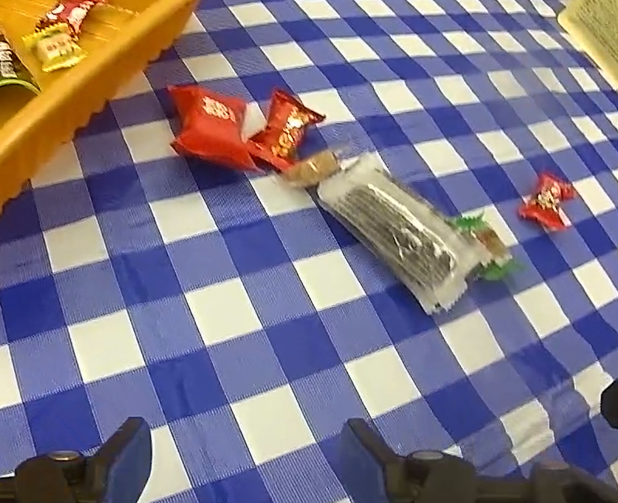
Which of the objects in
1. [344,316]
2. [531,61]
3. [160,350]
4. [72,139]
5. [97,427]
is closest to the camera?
[97,427]

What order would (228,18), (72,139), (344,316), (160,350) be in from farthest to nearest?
1. (228,18)
2. (72,139)
3. (344,316)
4. (160,350)

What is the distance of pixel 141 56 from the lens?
0.313 meters

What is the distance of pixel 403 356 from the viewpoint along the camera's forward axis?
264 mm

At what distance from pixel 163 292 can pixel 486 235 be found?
0.170m

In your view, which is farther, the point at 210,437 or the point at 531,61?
the point at 531,61

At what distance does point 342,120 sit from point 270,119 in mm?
53

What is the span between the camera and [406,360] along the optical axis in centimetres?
26.3

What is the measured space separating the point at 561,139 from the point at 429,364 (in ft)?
0.761

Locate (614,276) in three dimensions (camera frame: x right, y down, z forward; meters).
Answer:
(0.195, 0.013, 0.331)

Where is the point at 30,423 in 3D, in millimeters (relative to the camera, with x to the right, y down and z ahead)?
(-111, 69, 205)

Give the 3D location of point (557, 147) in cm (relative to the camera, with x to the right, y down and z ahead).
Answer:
(18.3, -7.7, 39.1)

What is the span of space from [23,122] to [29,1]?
0.226 m

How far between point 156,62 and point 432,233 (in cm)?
20.1

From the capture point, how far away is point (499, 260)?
294 millimetres

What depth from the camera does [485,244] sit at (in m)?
0.298

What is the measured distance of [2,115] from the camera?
0.290 meters

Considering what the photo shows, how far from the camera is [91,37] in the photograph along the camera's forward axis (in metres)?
0.349

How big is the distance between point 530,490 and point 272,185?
23.7 centimetres

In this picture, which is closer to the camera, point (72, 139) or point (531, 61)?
point (72, 139)

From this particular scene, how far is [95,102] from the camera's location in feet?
0.963

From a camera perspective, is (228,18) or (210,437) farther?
(228,18)

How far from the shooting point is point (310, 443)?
22.9 centimetres
